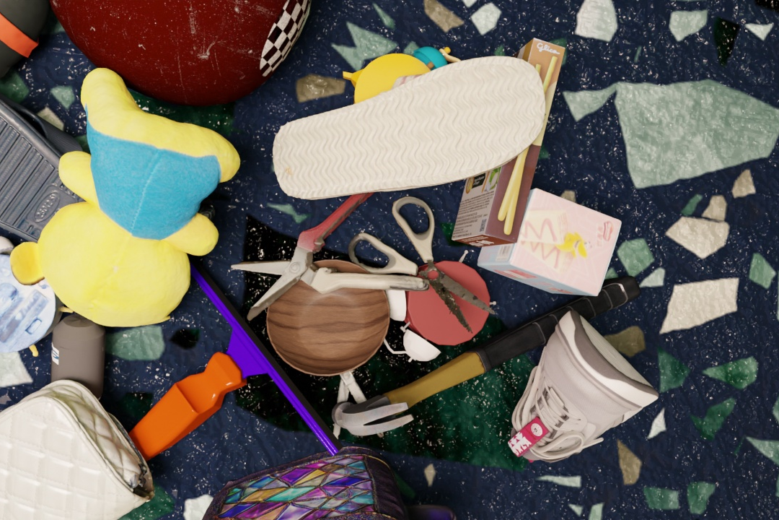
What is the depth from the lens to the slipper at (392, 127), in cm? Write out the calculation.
Opposite edges: (279, 186), (543, 91)
Real span across the line of sight ~ 26.6 cm
Apparent span = sqrt((543 - 279)**2 + (186 - 91)**2) = 281 px
Focal length ~ 660 px
Distance = focal length * real span / apparent span = 660 * 26.6 / 281 = 62.5 cm
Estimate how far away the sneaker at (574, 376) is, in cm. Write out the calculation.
Opposite edges: (514, 453), (616, 350)
Real span across the line of sight ~ 13.1 cm
Apparent span = sqrt((616 - 514)**2 + (453 - 350)**2) = 145 px
Distance = focal length * real span / apparent span = 660 * 13.1 / 145 = 59.6 cm
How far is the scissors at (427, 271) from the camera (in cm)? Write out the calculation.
Opposite edges: (392, 205), (494, 314)
Real span across the line of sight ~ 14.5 cm
Apparent span = sqrt((494 - 392)**2 + (314 - 205)**2) = 149 px
Distance = focal length * real span / apparent span = 660 * 14.5 / 149 = 64.2 cm
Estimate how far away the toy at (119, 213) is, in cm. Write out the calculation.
Opposite edges: (171, 119), (88, 319)
Real span across the line of sight ~ 18.2 cm
Apparent span = sqrt((171 - 88)**2 + (319 - 119)**2) = 217 px
Distance = focal length * real span / apparent span = 660 * 18.2 / 217 = 55.4 cm
